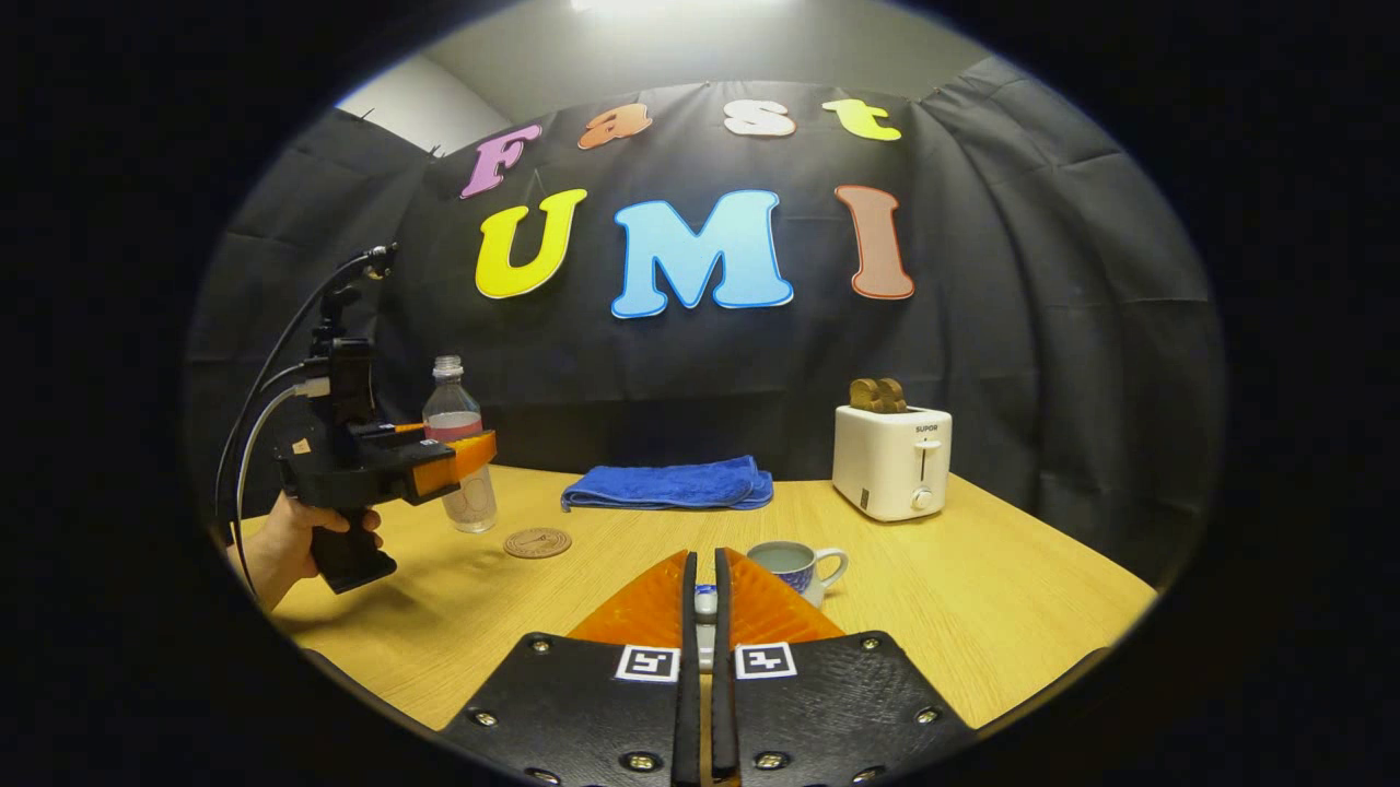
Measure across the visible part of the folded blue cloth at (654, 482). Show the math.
Actual span ≈ 34.5 cm
Edge pixels: (574, 483), (772, 482)
Span in the image = √((772 - 574)² + (483 - 482)²) = 198 px
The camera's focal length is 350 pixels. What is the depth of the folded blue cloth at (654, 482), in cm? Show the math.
Distance from the camera = focal length × actual span / span in the image = 350 × 34.5 / 198 = 61.0 cm
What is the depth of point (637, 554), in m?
0.374
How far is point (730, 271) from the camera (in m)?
0.634
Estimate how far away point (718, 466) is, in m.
0.661
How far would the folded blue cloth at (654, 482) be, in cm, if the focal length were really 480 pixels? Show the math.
Distance from the camera = focal length × actual span / span in the image = 480 × 34.5 / 198 = 83.6 cm
